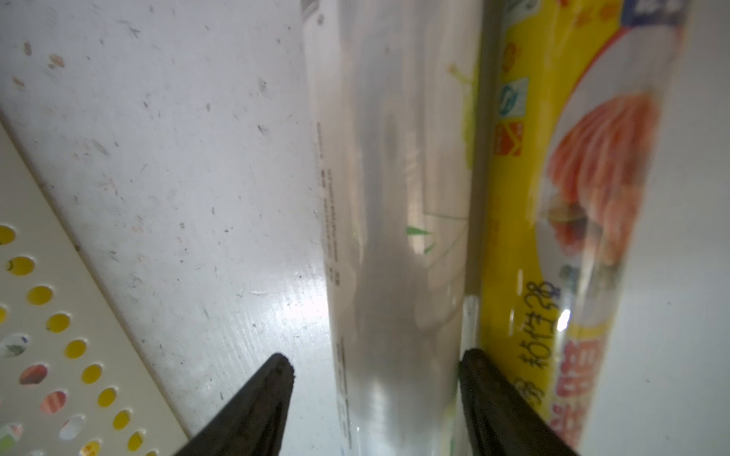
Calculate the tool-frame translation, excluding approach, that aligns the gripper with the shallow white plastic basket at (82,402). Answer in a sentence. The in-plane displacement from the gripper axis to the shallow white plastic basket at (82,402) amounts to 140 millimeters to the left and 40 millimeters down.
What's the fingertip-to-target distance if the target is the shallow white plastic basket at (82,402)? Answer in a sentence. The shallow white plastic basket at (82,402) sits 146 millimeters from the gripper's fingertips.
